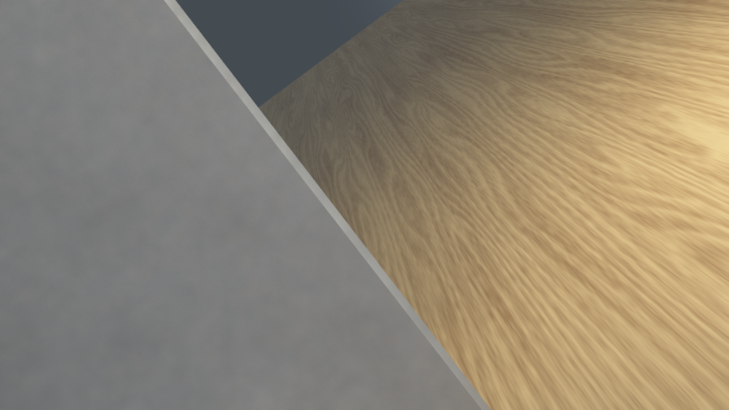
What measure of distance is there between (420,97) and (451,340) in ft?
4.16

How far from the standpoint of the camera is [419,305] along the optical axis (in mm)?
1004

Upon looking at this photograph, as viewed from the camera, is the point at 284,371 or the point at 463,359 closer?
the point at 284,371

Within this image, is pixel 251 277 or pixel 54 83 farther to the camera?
pixel 251 277

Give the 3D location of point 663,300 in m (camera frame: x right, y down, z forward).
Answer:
(0.277, 0.088, 0.696)

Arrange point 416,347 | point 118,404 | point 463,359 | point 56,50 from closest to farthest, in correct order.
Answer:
1. point 56,50
2. point 118,404
3. point 416,347
4. point 463,359

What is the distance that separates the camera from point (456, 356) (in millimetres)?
840

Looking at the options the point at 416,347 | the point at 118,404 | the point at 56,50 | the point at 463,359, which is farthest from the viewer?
the point at 463,359

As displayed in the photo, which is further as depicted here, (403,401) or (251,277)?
(403,401)

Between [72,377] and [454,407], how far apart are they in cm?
29.8

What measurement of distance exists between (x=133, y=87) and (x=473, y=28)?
6.561 ft

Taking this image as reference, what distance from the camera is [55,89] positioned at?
1.669ft

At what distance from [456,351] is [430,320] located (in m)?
0.10

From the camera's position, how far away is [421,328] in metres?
0.61

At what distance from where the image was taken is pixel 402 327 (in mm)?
599

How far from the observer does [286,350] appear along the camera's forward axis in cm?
57.7

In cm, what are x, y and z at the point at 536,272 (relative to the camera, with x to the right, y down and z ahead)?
(20.2, 7.9, 88.4)

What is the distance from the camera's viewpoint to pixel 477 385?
2.523 ft

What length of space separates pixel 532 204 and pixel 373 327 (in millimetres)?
514

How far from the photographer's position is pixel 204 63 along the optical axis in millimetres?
532

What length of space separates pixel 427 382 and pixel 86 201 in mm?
299

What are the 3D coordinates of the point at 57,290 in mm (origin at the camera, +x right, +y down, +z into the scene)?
(-215, 60, 527)

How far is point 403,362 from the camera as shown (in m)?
0.60
